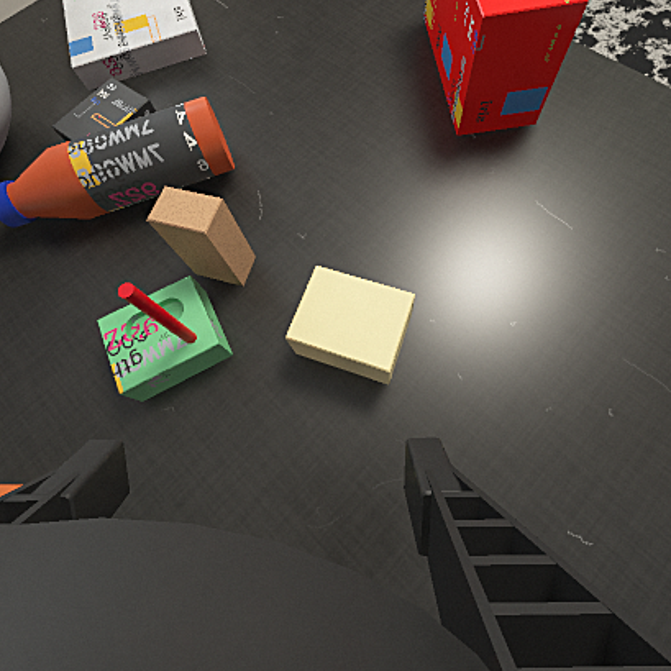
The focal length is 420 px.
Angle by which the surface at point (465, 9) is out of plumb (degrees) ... 0 deg
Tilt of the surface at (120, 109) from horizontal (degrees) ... 1 deg
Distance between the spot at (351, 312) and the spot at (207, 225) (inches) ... 3.6in
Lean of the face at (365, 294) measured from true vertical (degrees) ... 90 deg
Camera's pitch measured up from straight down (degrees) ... 19 deg
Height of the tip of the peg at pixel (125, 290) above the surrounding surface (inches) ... 2.7in
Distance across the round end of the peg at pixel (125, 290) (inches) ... 0.3in
